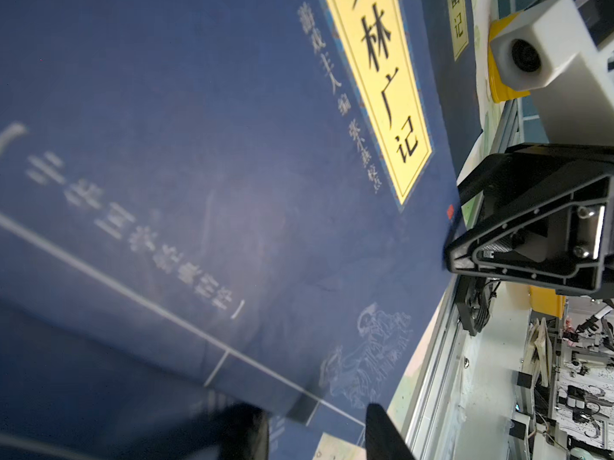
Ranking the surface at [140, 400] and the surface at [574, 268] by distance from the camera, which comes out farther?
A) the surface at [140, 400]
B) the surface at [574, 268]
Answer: B)
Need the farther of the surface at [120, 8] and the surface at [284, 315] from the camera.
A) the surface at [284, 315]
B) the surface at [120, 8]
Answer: A)
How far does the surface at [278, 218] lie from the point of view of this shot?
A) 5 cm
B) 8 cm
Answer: B)
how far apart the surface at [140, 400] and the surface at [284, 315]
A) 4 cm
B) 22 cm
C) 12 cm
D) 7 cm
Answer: A)
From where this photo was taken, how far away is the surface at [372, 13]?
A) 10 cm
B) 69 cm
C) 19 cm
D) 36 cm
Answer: A)
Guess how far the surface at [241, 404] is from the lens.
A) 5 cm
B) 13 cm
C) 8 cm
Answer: C)
